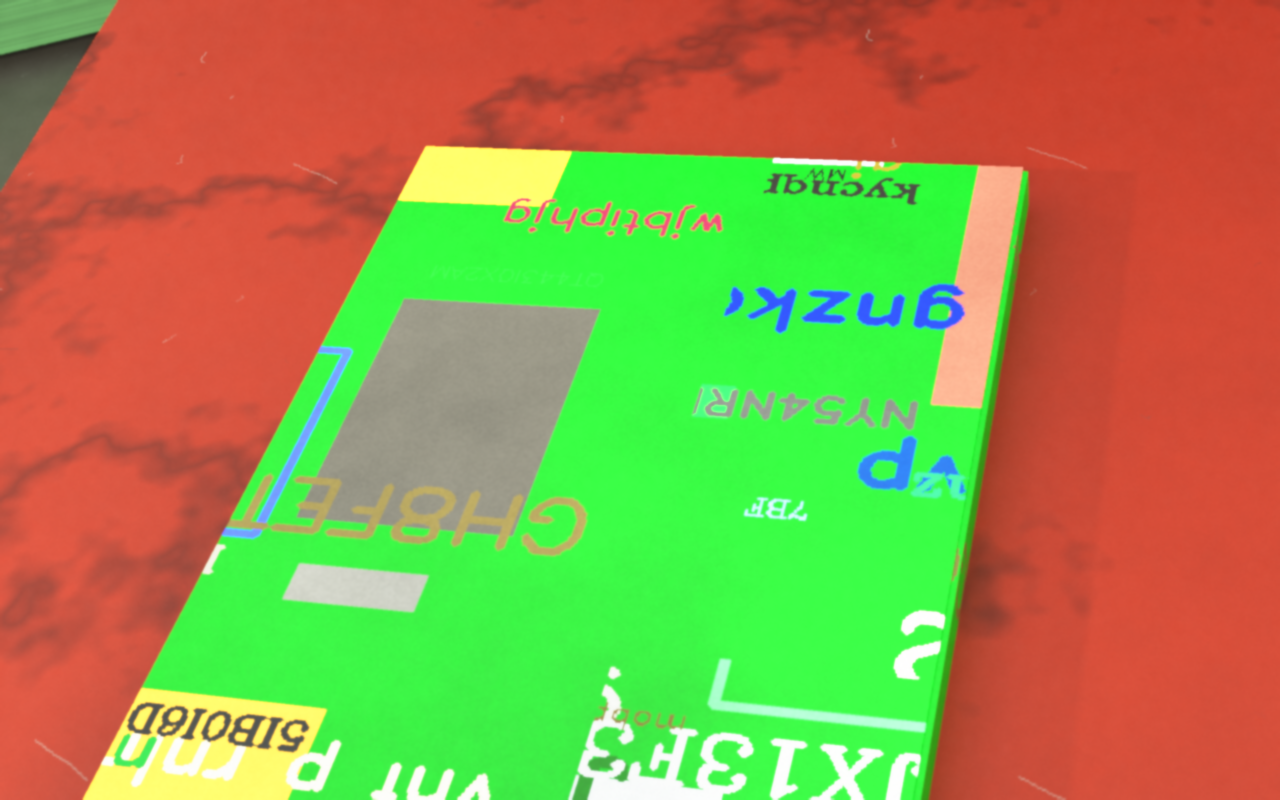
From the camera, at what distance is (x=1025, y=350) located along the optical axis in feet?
1.263

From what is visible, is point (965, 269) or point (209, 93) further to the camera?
point (209, 93)

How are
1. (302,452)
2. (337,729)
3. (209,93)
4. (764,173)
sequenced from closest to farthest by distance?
1. (337,729)
2. (302,452)
3. (764,173)
4. (209,93)

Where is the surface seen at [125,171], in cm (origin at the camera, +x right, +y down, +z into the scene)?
(-11.9, -5.3, 47.1)

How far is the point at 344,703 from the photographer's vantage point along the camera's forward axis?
33.0 centimetres

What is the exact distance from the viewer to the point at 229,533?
1.190ft

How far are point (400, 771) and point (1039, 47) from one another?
235 mm

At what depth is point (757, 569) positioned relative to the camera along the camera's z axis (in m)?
0.340

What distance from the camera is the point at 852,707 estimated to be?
31.5 cm

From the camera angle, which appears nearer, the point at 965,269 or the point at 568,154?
the point at 965,269

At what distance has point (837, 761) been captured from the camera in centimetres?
30.8

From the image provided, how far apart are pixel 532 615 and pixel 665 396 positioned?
0.184ft

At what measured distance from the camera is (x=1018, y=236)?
1.312 feet

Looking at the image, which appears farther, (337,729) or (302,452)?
(302,452)

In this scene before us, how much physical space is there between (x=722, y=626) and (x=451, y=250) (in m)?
0.120

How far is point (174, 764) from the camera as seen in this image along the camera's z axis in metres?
0.325

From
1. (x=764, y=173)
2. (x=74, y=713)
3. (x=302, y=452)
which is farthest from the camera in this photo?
(x=764, y=173)

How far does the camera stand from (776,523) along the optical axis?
34.7 centimetres

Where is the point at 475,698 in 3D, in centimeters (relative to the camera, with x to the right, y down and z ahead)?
(-2.6, 4.8, 32.7)

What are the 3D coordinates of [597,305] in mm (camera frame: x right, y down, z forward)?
(-8, -18, 397)

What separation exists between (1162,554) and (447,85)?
21.6 cm

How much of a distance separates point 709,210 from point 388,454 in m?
0.088

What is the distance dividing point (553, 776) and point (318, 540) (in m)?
0.071
